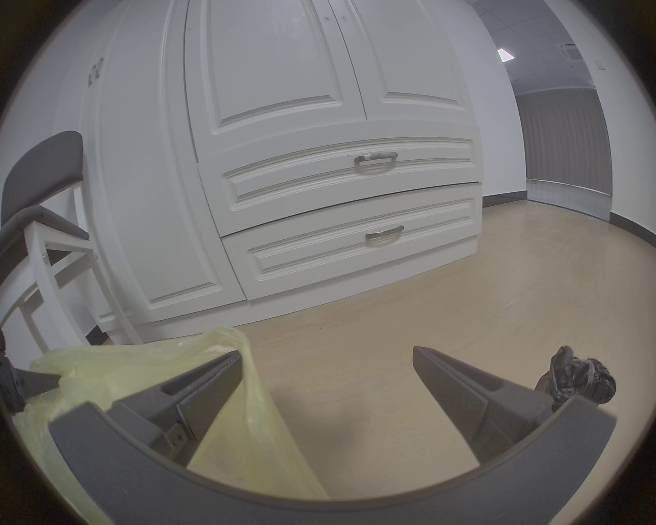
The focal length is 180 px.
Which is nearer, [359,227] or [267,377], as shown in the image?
[267,377]

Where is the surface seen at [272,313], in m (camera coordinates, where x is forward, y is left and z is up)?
(0.492, 0.161, -0.147)

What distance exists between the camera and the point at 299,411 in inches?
9.49

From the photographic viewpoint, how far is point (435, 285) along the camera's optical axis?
46.3 centimetres

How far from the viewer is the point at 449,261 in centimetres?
53.6

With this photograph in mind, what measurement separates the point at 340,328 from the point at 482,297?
0.374 metres

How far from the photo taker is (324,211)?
40.2cm

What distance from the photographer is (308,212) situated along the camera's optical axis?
39.7cm

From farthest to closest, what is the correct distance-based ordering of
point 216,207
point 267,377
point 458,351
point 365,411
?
point 216,207
point 267,377
point 458,351
point 365,411

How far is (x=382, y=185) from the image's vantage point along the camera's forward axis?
0.396m

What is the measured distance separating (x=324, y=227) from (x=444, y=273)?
0.405m

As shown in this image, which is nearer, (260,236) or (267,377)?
(267,377)

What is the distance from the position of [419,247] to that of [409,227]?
0.074 meters

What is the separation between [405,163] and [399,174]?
33mm

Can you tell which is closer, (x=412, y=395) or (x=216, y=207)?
(x=412, y=395)

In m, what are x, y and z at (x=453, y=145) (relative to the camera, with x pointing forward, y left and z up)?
(0.379, -0.355, 0.332)

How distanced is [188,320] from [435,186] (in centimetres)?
83.3

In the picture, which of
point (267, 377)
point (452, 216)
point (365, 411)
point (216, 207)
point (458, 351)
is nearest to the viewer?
point (365, 411)

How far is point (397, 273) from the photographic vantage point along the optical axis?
0.512 meters

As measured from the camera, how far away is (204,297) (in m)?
0.426

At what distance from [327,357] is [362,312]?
0.153 meters

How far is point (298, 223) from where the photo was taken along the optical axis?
40.3cm

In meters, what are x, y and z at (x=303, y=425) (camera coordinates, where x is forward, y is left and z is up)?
(0.218, 0.040, -0.257)
